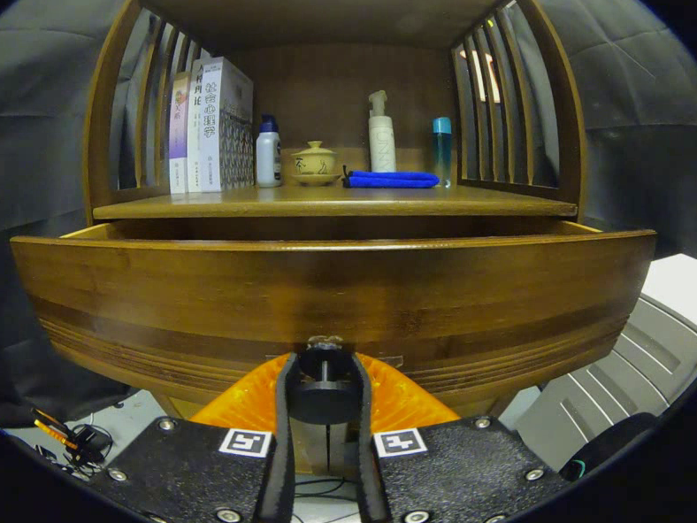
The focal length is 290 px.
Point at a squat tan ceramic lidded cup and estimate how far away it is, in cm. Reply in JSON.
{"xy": [316, 163], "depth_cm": 44.7}
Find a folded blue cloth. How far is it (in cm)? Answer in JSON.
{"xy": [391, 180], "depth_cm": 40.6}
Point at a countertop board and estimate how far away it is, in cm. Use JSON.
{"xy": [333, 205], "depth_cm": 23.4}
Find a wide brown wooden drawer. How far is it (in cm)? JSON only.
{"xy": [333, 295], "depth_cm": 13.7}
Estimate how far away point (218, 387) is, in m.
0.150
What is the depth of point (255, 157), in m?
0.552
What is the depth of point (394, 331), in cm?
14.0
